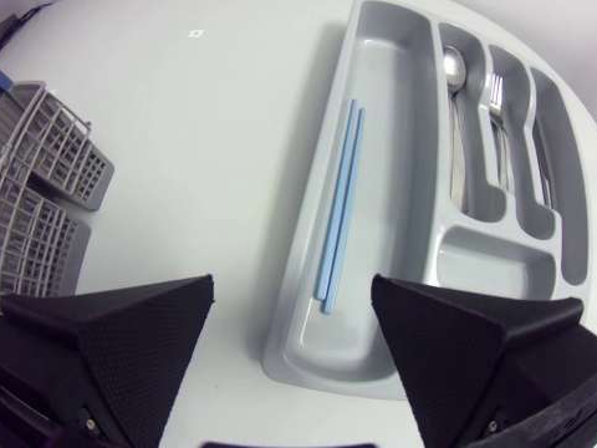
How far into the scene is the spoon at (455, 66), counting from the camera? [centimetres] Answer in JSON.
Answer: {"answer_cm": 24.0}
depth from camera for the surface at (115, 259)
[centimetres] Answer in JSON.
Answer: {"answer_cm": 19.8}
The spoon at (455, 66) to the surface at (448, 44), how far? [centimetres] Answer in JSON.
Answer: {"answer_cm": 3.1}
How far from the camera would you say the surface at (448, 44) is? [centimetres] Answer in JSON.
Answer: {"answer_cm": 23.9}
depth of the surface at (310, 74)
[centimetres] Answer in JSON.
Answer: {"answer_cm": 25.5}
